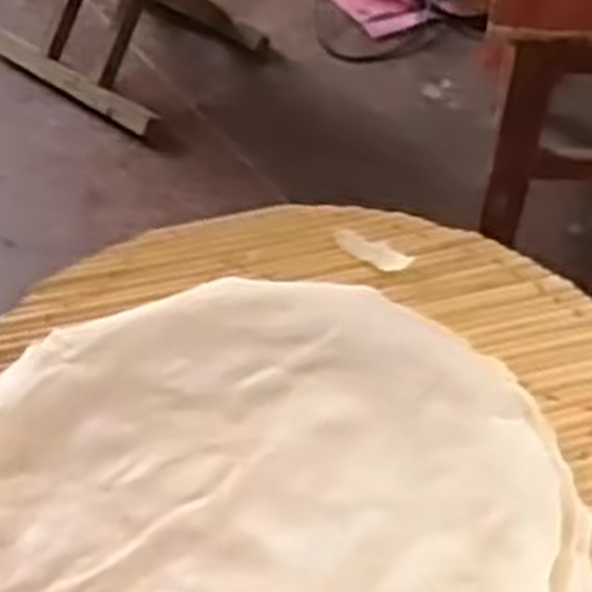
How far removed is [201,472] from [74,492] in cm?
7.8

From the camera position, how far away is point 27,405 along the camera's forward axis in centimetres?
68.3

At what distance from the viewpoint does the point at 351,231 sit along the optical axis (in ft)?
2.748

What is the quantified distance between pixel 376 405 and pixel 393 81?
863 mm

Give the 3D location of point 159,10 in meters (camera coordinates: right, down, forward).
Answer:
(-0.190, -0.397, 1.527)

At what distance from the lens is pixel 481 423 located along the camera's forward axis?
0.676 metres

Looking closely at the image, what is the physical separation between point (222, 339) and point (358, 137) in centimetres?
75.2

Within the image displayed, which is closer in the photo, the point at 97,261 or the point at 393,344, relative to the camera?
the point at 393,344

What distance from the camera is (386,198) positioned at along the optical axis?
1395 mm

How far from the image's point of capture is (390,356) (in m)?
0.716

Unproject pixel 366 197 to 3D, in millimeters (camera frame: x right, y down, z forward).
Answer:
(89, -125, 1405)

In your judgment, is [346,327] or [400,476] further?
[346,327]

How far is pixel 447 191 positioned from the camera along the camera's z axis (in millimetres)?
1372

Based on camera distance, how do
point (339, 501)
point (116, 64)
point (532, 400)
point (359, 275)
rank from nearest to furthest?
point (339, 501)
point (532, 400)
point (359, 275)
point (116, 64)

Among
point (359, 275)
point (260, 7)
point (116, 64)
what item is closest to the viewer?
point (359, 275)

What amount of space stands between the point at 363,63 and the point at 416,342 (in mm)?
866

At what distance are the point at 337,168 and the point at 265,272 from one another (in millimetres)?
619

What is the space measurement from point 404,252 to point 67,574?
349 mm

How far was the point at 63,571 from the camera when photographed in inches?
23.83

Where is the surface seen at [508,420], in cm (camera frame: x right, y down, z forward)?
(13.1, 7.7, 68.1)

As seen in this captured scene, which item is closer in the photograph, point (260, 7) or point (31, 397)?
point (31, 397)

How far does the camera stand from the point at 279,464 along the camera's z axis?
663 millimetres

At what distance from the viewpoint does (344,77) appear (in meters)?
1.472
